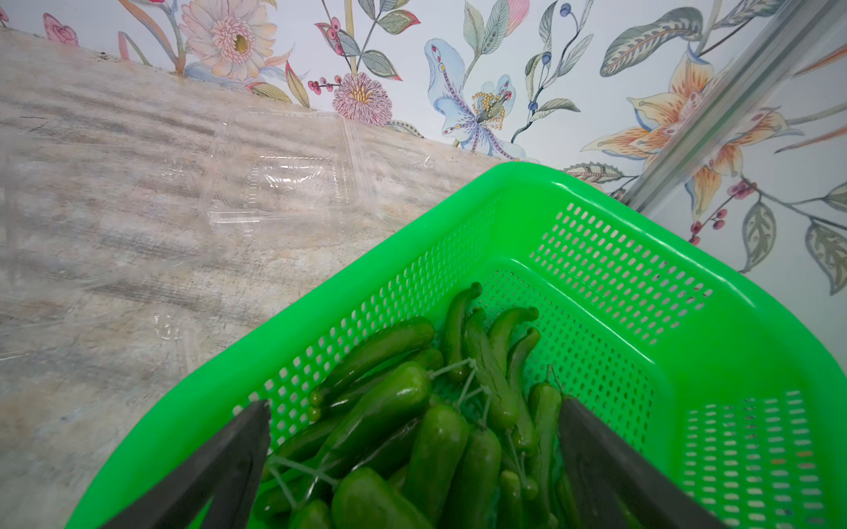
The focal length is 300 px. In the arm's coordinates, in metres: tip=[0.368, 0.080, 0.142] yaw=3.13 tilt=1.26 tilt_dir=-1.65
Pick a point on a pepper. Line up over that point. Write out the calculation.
Pepper: pixel (442, 436)
Going straight down, the gripper lands at: (387, 471)
Gap right in the image ≈ 0.020 m
Gap up in the image ≈ 0.007 m
Image right, in the arm's axes = (cos(yaw), sin(yaw)) = (cos(3.13), sin(3.13)) = (-1.000, 0.012)
Image up, in the arm's axes = (-sin(yaw), cos(yaw)) = (-0.012, -1.000)
Move = gap right · image right + gap up · image up = 0.020 · (-1.000, 0.012) + 0.007 · (-0.012, -1.000) = (-0.020, -0.007) m
Target = tip + move = (0.368, 0.080) + (-0.020, -0.007) = (0.348, 0.073) m
Length of the move = √((-0.020)² + (-0.007)²) = 0.021 m
Lined up before the move (within 0.02 m)? 0.021 ≥ 0.02, so no
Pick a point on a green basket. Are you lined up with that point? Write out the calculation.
Green basket: pixel (683, 355)
Going straight down, the gripper lands at: (387, 471)
Gap right in the image ≈ 0.268 m
Gap up in the image ≈ 0.098 m
Image right, in the arm's axes = (cos(yaw), sin(yaw)) = (cos(3.13), sin(3.13)) = (-1.000, 0.012)
Image up, in the arm's axes = (-sin(yaw), cos(yaw)) = (-0.012, -1.000)
Move = gap right · image right + gap up · image up = 0.268 · (-1.000, 0.012) + 0.098 · (-0.012, -1.000) = (-0.269, -0.095) m
Target = tip + move = (0.368, 0.080) + (-0.269, -0.095) = (0.099, -0.015) m
Length of the move = √((-0.269)² + (-0.095)²) = 0.285 m
Lined up (within 0.02 m)? 0.285 ≥ 0.02, so no
